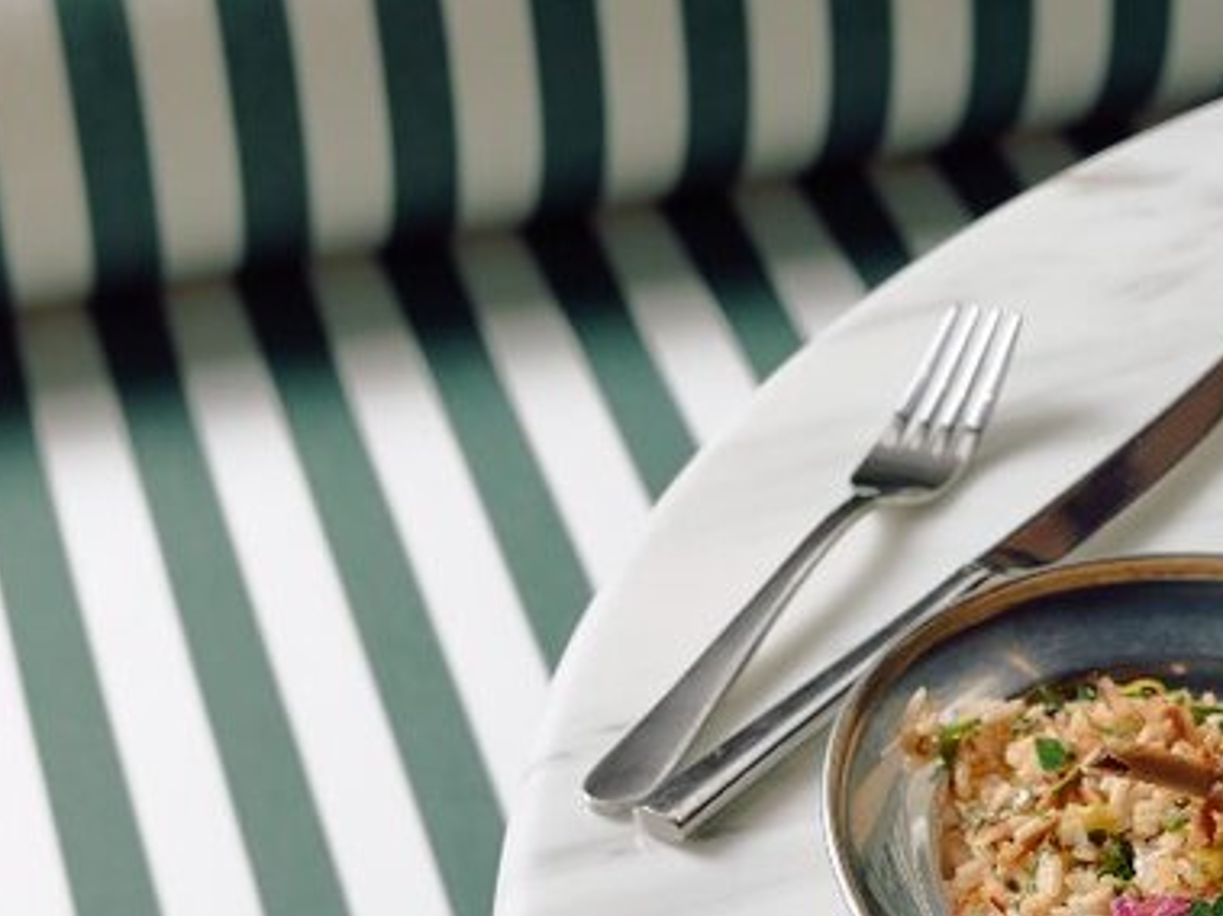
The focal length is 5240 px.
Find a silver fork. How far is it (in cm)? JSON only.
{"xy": [882, 475], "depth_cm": 110.0}
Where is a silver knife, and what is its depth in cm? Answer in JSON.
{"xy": [969, 578], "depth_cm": 107.3}
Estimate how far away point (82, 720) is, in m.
1.290
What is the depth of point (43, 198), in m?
1.422
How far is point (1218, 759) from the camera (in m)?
0.988
